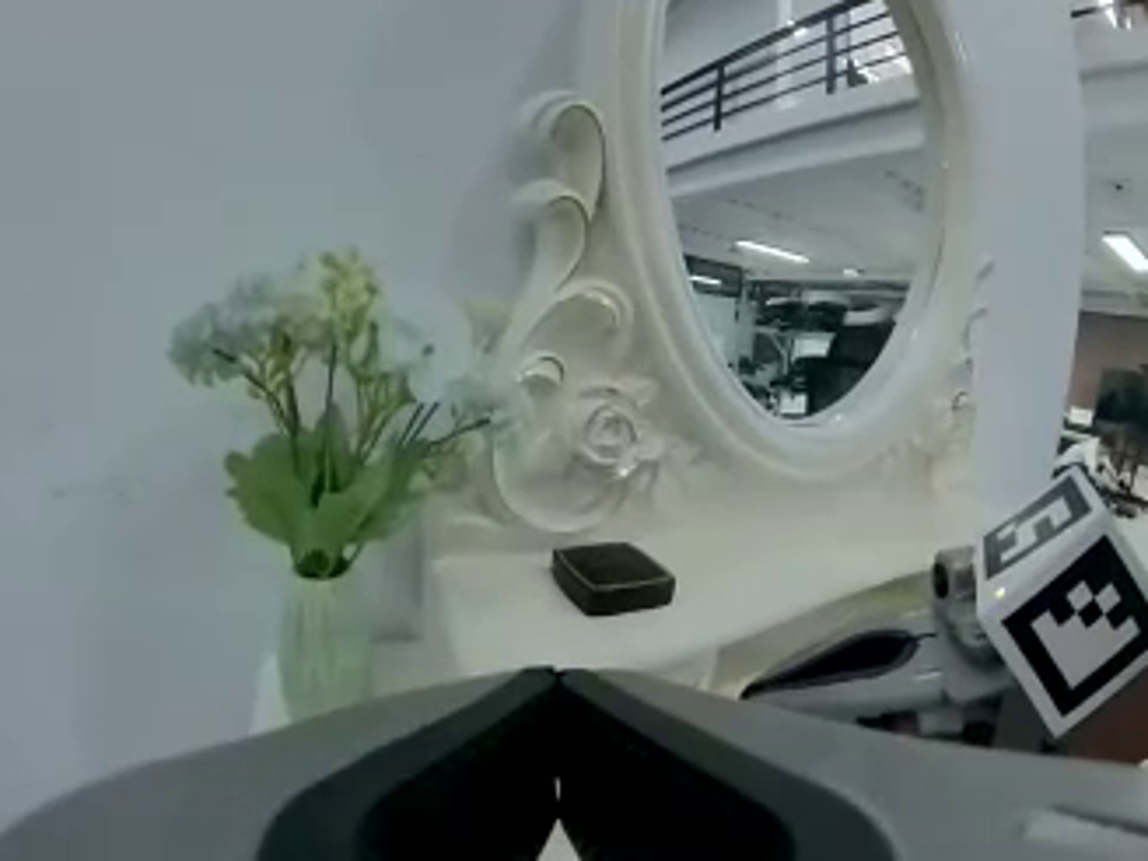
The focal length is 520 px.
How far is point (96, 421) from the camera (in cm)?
31.0
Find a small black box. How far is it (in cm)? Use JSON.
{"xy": [607, 582], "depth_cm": 32.4}
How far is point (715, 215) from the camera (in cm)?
45.7
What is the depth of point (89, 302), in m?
0.295
